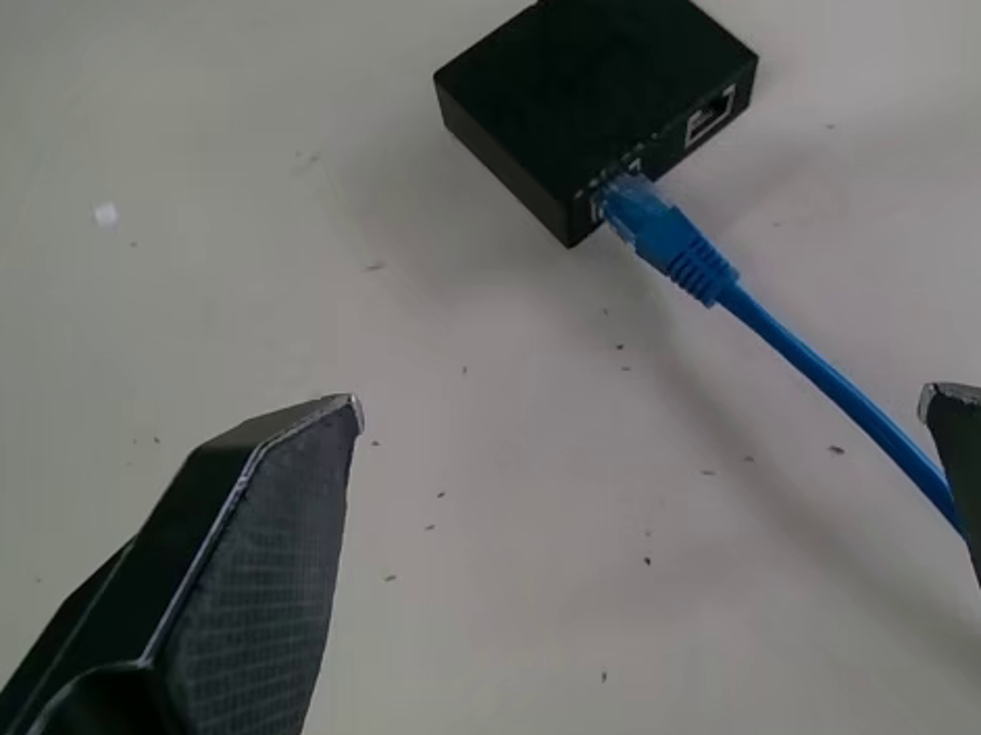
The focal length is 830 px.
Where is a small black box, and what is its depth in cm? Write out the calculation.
Position in the image: (613, 75)
Endpoints: (492, 169), (696, 7)
Apparent size = sqrt((696 - 492)^2 + (169 - 7)^2) = 260 px
Real size ≈ 5.8 cm
Depth = focal length * real size / apparent size = 830 * 5.8 / 260 = 18.5 cm
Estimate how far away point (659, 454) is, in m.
0.17
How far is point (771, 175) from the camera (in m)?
0.19
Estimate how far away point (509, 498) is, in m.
0.17
